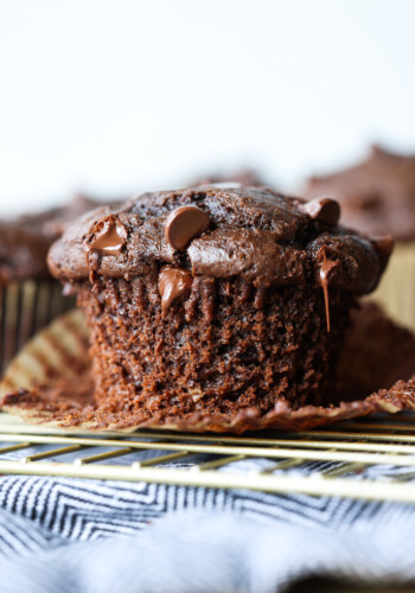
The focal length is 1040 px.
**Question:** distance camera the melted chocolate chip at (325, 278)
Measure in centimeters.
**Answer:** Roughly 22.7 centimeters.

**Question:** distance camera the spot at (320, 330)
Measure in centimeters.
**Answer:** Roughly 24.1 centimeters.

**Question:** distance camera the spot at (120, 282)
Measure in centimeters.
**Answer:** Roughly 23.6 centimeters.

